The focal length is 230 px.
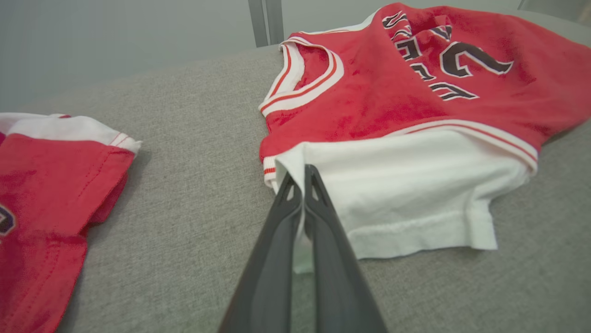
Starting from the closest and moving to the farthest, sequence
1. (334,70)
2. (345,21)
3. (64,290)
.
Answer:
1. (64,290)
2. (334,70)
3. (345,21)

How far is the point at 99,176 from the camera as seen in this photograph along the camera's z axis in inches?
5.21

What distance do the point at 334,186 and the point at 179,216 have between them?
9.4 cm

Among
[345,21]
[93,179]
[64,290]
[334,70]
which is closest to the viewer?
[64,290]

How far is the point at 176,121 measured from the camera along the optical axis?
7.67 inches

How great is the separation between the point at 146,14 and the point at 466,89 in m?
0.614

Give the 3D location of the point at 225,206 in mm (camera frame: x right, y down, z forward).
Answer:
(-43, 28, 137)

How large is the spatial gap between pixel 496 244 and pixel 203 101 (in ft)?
0.771

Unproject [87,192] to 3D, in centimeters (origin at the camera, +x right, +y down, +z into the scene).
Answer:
(-12.0, 1.9, 12.6)

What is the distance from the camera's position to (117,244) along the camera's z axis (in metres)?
0.124

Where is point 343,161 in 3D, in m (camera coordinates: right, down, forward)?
(0.023, 0.001, 0.108)

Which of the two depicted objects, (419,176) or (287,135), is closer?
(419,176)

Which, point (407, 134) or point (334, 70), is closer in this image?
point (407, 134)

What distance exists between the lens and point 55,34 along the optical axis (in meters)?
0.441

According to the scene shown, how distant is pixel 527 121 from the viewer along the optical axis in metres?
0.129

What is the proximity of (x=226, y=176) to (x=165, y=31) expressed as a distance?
1.772 feet

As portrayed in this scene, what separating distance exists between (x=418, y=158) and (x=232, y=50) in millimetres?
604

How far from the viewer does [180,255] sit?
12.0 centimetres

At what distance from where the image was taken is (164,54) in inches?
21.46

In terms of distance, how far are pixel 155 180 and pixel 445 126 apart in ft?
0.595

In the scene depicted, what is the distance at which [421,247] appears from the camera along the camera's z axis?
11.3cm

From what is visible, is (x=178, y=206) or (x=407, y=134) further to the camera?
(x=178, y=206)

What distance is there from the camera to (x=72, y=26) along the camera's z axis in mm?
444
